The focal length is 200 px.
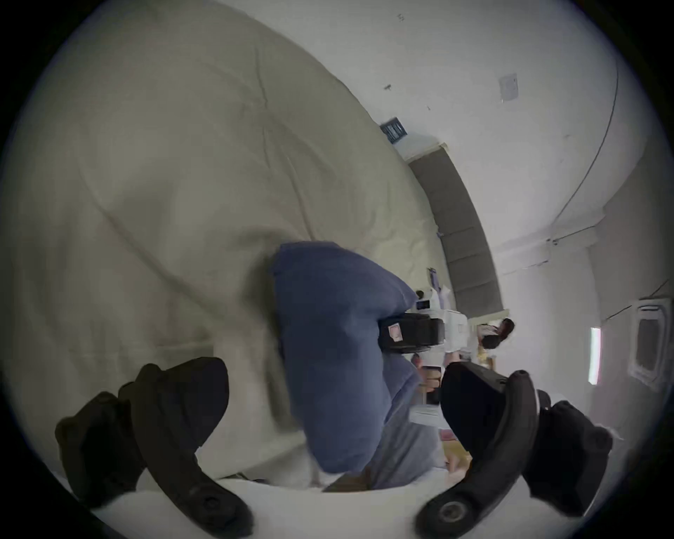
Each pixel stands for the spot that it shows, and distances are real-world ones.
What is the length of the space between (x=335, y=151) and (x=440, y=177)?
1097 millimetres

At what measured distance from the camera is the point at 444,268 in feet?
3.09

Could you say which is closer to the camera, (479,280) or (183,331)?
(183,331)

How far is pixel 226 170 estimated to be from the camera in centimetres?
13.8

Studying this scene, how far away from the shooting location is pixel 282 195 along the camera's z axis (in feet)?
0.61

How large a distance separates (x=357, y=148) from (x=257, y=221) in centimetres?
38.6

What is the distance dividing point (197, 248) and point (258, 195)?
2.96 inches

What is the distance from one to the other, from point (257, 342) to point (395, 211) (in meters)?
0.50

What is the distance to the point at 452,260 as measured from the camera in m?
0.98

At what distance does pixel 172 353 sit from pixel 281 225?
138 mm

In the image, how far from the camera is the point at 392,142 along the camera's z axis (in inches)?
45.60

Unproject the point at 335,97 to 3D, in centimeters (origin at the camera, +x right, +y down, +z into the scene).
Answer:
(-0.7, -52.8, 45.8)

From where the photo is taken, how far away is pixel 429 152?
1165 mm

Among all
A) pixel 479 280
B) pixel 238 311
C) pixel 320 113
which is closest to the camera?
pixel 238 311

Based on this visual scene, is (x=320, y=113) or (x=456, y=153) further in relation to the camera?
(x=456, y=153)

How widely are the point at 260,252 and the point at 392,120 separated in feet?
4.25

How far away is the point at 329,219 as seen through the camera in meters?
0.24

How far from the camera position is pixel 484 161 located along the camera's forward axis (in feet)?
4.21

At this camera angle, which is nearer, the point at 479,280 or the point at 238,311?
the point at 238,311

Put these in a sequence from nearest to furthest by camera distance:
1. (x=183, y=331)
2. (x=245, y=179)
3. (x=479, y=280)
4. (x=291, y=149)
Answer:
(x=183, y=331), (x=245, y=179), (x=291, y=149), (x=479, y=280)

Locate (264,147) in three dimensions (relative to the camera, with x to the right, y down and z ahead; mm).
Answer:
(-77, -131, 178)

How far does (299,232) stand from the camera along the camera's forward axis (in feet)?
0.64

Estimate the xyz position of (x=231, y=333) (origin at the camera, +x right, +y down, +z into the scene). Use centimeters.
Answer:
(-7.4, 4.4, 12.2)
